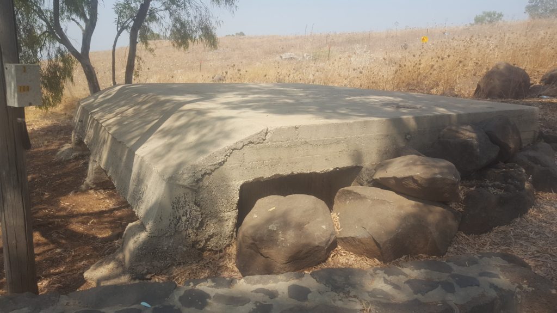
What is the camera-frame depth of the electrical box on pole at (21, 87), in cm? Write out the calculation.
Opposite edges: (22, 63), (22, 107)
Actual span across the line of sight ≈ 30.0 cm
Span in pixels = 107 - 63 = 44 px
Focal length ≈ 430 px
Distance = focal length * actual span / span in pixels = 430 * 30.0 / 44 = 293.2 cm
